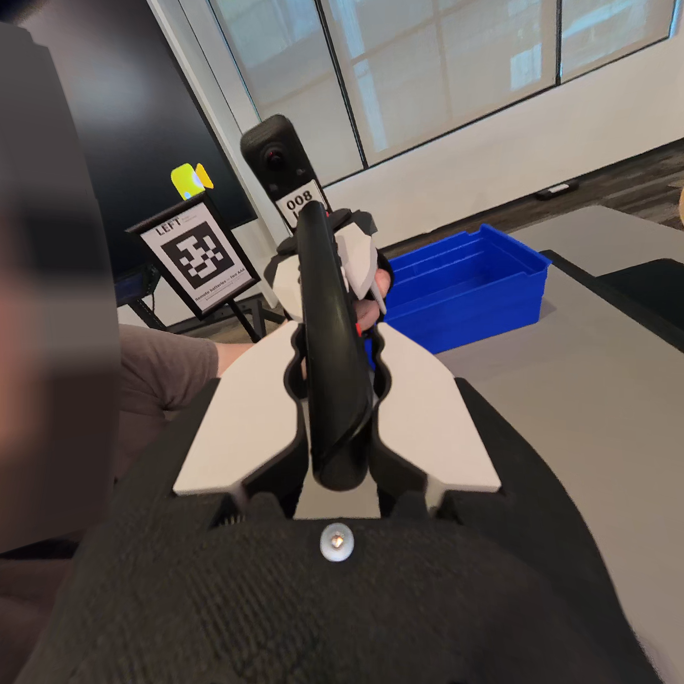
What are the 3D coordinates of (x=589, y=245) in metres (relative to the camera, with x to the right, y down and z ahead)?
(0.463, -0.181, 0.538)

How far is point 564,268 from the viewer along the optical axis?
516 mm

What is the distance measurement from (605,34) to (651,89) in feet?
1.817

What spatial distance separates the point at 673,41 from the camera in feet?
6.639

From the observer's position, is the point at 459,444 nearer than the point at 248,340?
Yes

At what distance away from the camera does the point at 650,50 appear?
6.744 ft

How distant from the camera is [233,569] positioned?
0.047 meters

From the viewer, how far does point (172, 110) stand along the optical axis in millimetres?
1152

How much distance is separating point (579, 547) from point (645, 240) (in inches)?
26.71

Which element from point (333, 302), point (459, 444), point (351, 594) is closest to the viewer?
point (351, 594)

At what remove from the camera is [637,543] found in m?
0.225

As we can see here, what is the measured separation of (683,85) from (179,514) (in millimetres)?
3869

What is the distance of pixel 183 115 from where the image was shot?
1.160 m

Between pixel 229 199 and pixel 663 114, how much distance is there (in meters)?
3.368

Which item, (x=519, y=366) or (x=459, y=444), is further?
(x=519, y=366)

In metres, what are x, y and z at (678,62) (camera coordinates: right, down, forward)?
(2.444, -2.030, 2.082)

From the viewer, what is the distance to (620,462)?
269 mm

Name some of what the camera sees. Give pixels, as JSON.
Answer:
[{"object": "blue bin", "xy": [466, 288]}]
